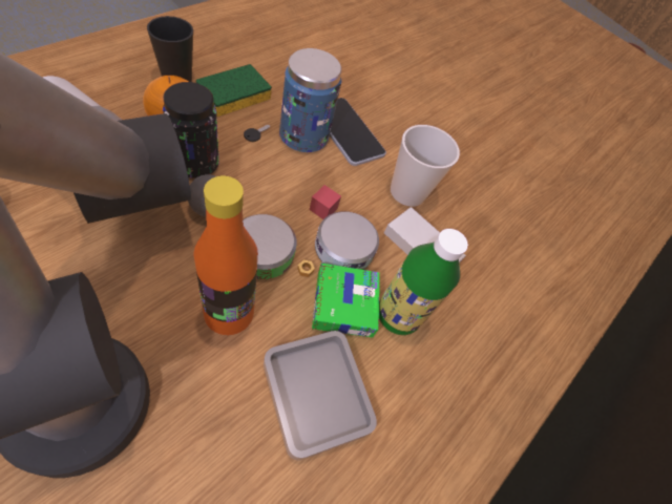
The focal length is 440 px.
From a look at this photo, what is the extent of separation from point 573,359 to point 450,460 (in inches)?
9.21

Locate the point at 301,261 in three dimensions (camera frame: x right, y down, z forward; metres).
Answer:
(-0.045, 0.013, 0.579)

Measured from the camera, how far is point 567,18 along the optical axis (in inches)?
44.44

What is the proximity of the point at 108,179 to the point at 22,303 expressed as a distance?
153mm

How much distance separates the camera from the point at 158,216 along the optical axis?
587 millimetres

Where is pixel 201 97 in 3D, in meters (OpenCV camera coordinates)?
(-0.170, -0.195, 0.549)

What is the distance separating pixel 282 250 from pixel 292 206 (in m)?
0.107

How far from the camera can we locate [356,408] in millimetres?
497

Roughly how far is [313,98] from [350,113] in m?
0.165

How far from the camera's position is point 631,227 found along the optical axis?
0.750m

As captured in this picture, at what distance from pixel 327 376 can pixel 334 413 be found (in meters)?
0.042

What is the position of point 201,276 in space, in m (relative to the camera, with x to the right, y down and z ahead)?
(-0.129, 0.024, 0.416)

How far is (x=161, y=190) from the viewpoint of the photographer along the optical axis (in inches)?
18.58

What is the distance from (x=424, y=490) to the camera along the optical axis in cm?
46.8

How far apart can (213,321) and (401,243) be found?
11.13 inches

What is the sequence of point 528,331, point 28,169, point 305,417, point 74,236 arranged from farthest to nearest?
point 528,331, point 74,236, point 305,417, point 28,169

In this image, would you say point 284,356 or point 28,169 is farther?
point 284,356

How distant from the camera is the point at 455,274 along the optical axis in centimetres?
45.7

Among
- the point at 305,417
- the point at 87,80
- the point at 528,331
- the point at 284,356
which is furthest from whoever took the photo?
the point at 87,80

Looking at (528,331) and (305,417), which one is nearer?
(305,417)

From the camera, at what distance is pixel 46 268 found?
520 millimetres

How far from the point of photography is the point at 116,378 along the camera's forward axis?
13.77 inches

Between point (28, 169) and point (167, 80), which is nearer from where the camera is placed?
point (28, 169)
